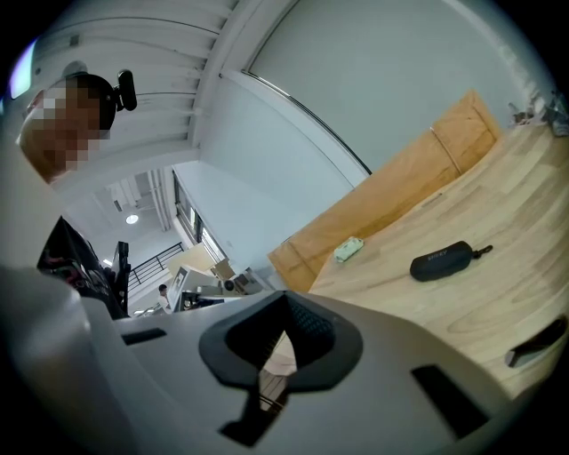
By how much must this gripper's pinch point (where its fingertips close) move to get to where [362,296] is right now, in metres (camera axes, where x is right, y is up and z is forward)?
(0.258, -0.178, 0.258)

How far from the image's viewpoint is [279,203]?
1.14 m

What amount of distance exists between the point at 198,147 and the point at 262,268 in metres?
1.89

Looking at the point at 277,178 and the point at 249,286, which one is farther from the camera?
the point at 249,286

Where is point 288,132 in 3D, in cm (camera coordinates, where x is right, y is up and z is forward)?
(3.0, 64.3, 82.8)

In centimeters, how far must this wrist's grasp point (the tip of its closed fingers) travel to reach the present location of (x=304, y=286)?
125.6

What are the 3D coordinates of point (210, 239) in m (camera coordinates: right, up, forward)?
(-2.022, -0.405, 3.381)

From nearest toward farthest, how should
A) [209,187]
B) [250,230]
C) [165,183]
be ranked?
[250,230]
[209,187]
[165,183]

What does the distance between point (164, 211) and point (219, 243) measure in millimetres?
4156

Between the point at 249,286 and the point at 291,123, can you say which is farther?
the point at 249,286

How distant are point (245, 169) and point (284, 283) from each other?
4.086 feet

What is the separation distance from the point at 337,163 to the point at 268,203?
686 millimetres

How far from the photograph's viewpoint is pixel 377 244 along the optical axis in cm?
55.0

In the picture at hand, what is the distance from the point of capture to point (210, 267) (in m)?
2.72

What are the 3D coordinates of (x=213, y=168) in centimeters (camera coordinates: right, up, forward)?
(-88.1, 70.7, 149.2)

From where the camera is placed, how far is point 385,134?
1.967ft

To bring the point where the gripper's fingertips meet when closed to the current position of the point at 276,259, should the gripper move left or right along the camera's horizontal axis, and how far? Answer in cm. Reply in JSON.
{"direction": "left", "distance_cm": 6.6}

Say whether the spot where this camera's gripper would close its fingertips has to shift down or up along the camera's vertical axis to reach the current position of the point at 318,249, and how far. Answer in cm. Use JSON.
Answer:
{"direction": "down", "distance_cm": 13.2}

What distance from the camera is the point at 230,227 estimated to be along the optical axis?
5.911ft

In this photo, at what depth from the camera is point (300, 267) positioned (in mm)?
1155

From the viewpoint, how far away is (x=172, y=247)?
4.70 meters

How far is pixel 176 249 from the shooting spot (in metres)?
4.78

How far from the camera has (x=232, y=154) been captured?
1218 mm

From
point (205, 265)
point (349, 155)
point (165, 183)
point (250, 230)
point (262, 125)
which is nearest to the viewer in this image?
point (349, 155)

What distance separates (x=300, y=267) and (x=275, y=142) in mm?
1052

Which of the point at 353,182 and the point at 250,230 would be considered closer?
the point at 353,182

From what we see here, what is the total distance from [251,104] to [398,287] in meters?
1.44
